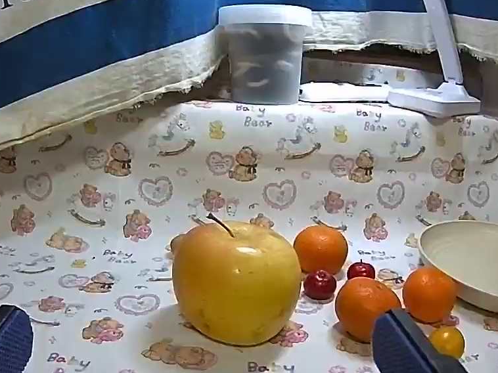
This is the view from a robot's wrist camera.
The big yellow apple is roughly 8.2 cm across.
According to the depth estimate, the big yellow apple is 24.1 cm from the camera.
